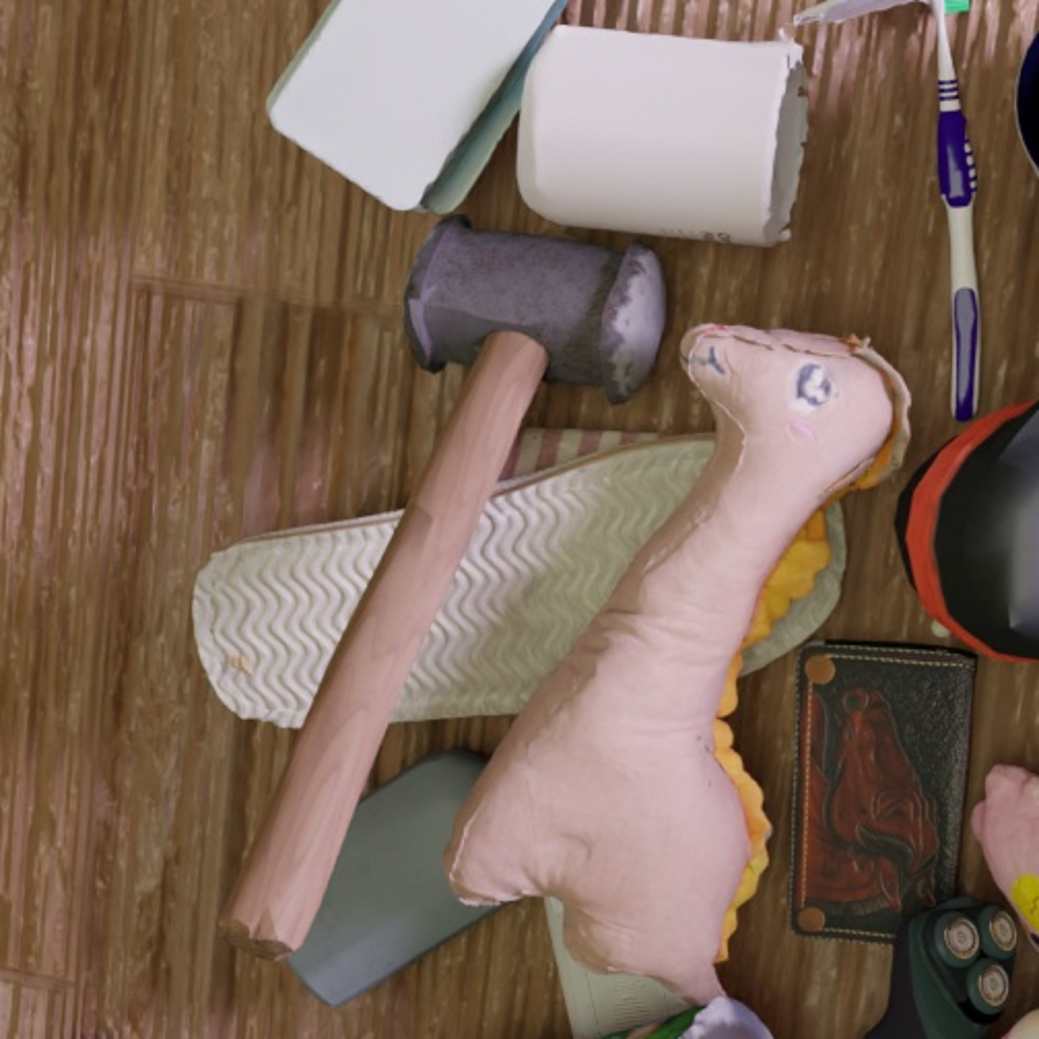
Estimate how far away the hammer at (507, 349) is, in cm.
67.9
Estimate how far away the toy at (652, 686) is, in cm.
73.5
